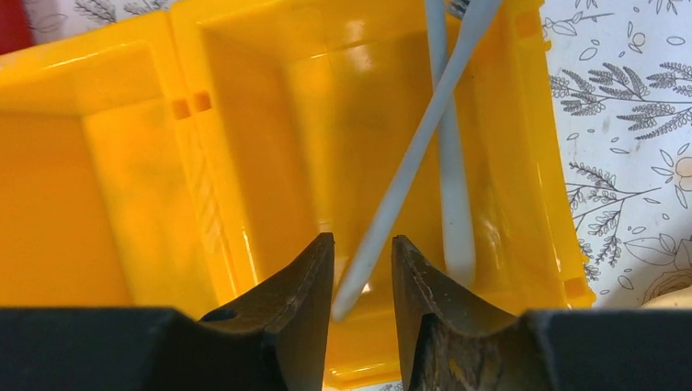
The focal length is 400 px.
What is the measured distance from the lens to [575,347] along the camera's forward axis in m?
0.031

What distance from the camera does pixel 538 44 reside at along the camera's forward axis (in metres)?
0.121

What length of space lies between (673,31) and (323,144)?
0.583 feet

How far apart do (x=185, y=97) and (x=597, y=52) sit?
0.188 metres

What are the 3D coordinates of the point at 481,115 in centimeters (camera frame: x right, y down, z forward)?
(6.8, -4.0, 19.5)

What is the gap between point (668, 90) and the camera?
18.3 centimetres

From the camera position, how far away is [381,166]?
0.211 m

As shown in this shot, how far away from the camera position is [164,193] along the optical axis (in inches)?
9.12

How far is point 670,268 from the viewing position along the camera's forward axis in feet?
0.638

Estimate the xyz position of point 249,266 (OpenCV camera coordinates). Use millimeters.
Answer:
(-35, 26, 145)

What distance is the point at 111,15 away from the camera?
224 mm

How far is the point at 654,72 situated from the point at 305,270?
195 mm

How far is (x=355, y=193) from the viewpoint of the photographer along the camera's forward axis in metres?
0.215

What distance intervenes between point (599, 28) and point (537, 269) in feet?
0.412

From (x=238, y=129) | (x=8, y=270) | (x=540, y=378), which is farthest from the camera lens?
(x=8, y=270)

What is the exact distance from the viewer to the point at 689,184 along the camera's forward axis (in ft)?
0.615

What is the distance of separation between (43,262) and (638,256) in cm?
29.5

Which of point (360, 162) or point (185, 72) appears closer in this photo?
point (185, 72)

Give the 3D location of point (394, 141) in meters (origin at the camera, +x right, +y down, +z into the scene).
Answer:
(0.026, -0.028, 0.208)

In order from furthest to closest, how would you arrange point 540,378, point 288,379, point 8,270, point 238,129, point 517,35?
1. point 8,270
2. point 238,129
3. point 517,35
4. point 288,379
5. point 540,378

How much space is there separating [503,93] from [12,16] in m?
0.256

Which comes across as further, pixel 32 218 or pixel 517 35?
pixel 32 218

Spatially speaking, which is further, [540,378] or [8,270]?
[8,270]
